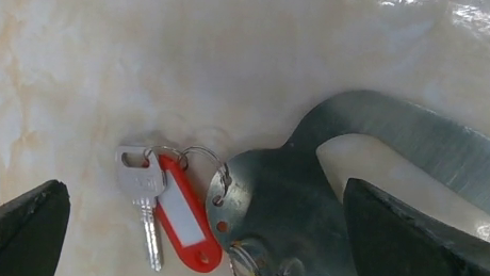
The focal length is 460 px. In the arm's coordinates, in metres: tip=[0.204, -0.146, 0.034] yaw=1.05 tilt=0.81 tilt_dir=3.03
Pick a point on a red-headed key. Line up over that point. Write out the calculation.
Red-headed key: at (182, 209)
Going straight down, the gripper lands at: (229, 173)
Offset right in the picture ~ -0.019 m
Offset up in the picture ~ -0.017 m
Picture right, in the arm's axes = (cos(yaw), sin(yaw)) = (cos(1.05), sin(1.05)) = (0.498, 0.867)
Picture up, in the arm's axes = (-sin(yaw), cos(yaw)) = (-0.867, 0.498)
Move = offset right * picture right + offset up * picture up = -0.019 * (0.498, 0.867) + (-0.017) * (-0.867, 0.498) = (0.005, -0.025) m
Goal = tip + move = (0.204, -0.146) + (0.005, -0.025) = (0.209, -0.171) m
Distance to move = sqrt(0.005**2 + (-0.025)**2) = 0.025 m
Already lined up (within 0.02 m)? 0.025 >= 0.02, so no
